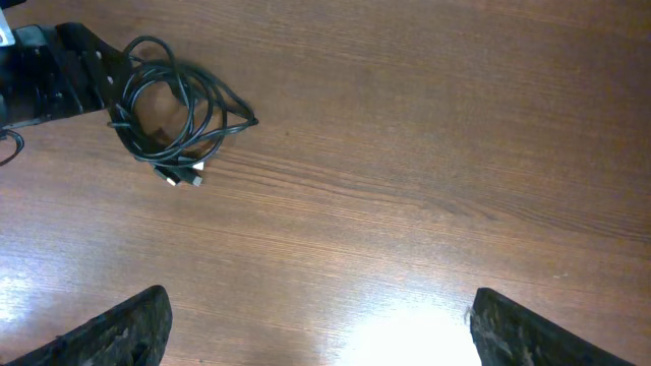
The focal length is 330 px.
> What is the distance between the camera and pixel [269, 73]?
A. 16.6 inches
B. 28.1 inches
A.
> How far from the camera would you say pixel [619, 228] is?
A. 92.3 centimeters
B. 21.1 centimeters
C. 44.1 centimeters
C.
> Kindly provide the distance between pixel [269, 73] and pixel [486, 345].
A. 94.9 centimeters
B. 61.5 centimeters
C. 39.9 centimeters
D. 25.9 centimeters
C.
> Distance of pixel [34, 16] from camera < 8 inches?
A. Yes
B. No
B.
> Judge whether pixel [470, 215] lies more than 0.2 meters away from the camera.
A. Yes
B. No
A.
